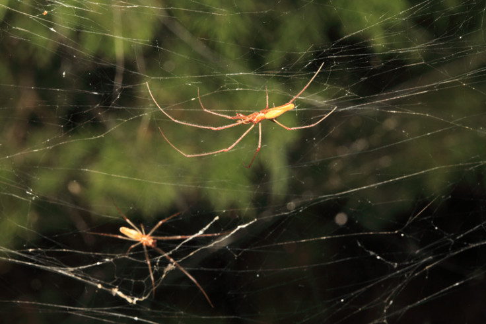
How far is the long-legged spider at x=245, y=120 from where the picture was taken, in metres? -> Its depth is about 0.139 metres.
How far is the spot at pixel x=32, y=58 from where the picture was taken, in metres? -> Its depth is about 0.142 metres.
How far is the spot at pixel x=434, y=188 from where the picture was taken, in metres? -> Its depth is about 0.153 metres.
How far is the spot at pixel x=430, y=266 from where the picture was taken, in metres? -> Its depth is about 0.156 metres.
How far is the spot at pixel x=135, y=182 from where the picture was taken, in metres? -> Its depth is about 0.149 metres.
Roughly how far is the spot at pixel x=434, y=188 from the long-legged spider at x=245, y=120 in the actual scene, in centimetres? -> approx 5.6 centimetres
